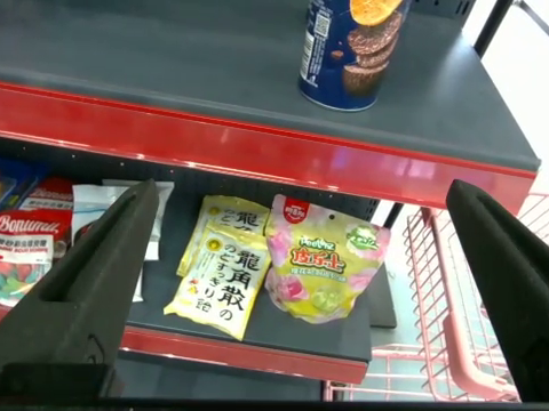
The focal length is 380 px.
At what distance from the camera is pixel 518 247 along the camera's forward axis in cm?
9.6

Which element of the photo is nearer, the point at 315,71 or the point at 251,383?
the point at 315,71

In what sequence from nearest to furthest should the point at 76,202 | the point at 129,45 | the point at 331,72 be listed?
1. the point at 331,72
2. the point at 129,45
3. the point at 76,202

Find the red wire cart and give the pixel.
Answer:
(462, 354)

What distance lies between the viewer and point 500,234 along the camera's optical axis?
10.0 cm

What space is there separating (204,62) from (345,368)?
490 millimetres

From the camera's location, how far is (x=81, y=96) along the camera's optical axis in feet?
0.888

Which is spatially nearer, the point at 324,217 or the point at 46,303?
the point at 46,303

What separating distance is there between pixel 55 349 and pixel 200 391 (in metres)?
0.919

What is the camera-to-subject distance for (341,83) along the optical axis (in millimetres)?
276

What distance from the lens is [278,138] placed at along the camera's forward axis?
0.274 metres

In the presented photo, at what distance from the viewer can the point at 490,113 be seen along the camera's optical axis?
318 millimetres

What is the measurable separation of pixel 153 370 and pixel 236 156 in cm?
79.8

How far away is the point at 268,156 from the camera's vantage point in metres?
0.279

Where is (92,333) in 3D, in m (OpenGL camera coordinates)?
(-0.039, -0.028, -0.080)

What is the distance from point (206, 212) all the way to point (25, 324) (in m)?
0.647

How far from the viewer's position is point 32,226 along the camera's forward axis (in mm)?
618

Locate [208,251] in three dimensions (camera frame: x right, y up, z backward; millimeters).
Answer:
(-113, -80, -644)
